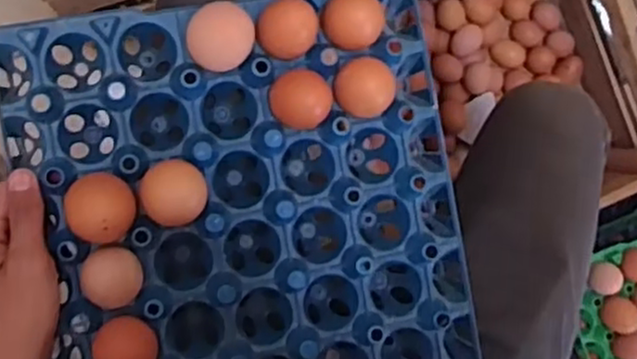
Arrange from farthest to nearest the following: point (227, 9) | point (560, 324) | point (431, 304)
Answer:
point (560, 324) > point (431, 304) > point (227, 9)

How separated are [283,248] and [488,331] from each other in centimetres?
20.3

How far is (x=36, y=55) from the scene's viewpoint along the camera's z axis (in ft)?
1.428

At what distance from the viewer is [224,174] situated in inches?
19.78

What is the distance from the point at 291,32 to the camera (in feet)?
1.498

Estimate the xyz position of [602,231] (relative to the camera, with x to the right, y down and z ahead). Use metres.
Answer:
(0.401, 0.073, 1.071)

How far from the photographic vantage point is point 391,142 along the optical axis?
0.500 meters

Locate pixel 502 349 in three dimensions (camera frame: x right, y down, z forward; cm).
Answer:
(14.0, 13.0, 57.6)

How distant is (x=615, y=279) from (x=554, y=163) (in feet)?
1.181

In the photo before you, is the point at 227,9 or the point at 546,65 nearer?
the point at 227,9

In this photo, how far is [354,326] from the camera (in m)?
0.494

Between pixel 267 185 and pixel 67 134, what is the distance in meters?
0.135

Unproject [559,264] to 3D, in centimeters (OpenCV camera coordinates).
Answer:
(19.2, 6.8, 60.0)

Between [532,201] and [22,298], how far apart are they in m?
0.433

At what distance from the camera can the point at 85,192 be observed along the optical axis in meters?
0.423

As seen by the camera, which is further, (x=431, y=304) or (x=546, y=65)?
(x=546, y=65)

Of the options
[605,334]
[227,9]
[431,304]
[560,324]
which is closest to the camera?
[227,9]

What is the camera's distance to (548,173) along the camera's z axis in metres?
0.664

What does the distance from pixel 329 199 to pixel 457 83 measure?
66.3 cm

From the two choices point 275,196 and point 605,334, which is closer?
point 275,196

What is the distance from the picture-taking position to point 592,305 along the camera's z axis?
968mm

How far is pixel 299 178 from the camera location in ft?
1.697

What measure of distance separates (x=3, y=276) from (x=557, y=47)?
95.4 centimetres
